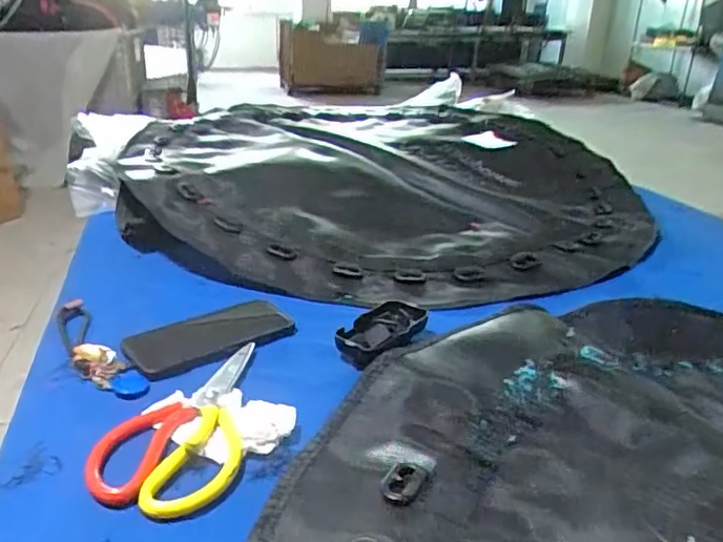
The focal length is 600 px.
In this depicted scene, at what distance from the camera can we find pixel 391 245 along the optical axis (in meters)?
0.855

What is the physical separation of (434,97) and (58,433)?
4.572 feet

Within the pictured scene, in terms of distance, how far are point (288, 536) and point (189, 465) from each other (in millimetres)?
100

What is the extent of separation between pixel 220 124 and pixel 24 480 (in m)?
0.910

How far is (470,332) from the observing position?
60.4cm

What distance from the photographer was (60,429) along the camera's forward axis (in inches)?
18.47

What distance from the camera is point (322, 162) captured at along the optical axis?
1.048 metres

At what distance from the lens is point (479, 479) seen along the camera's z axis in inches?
16.98

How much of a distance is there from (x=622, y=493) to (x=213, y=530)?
273 mm

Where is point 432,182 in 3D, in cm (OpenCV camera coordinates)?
(12.3, -15.5, 106.4)

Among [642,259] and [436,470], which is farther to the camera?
[642,259]

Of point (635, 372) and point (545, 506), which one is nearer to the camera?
point (545, 506)

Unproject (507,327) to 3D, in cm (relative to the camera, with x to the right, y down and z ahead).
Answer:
(14.3, 5.6, 60.8)

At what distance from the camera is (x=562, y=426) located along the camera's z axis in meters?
0.477

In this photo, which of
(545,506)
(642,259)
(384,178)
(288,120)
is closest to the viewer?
(545,506)

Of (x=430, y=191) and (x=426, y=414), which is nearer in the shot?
(x=426, y=414)

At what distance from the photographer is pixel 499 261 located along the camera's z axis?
0.827 meters

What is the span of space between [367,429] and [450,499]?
3.62 inches

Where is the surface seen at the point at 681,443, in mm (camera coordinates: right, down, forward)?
(232, 126, 456)

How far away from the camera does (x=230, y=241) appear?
0.735 m

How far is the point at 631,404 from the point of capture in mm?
492

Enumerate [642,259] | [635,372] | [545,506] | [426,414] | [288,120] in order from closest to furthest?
[545,506], [426,414], [635,372], [642,259], [288,120]

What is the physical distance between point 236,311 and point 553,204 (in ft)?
2.009
